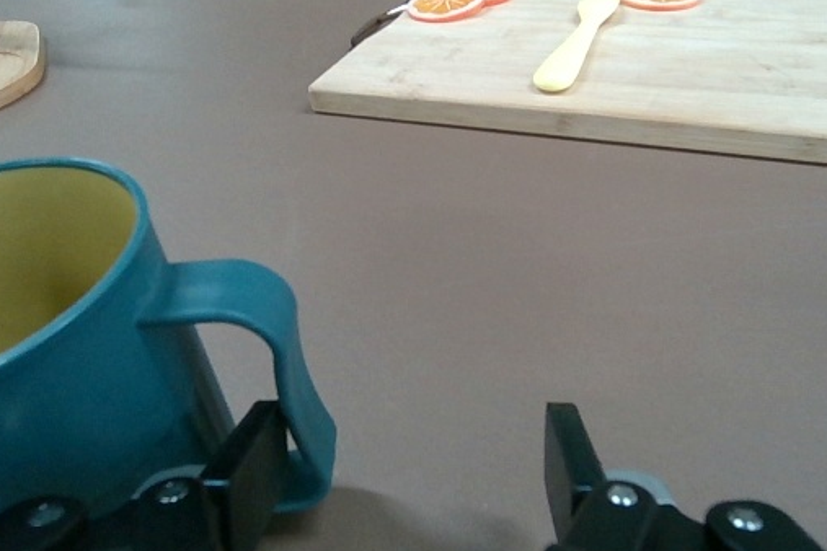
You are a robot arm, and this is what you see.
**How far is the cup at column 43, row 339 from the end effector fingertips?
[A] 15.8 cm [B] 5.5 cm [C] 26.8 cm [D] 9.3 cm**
D

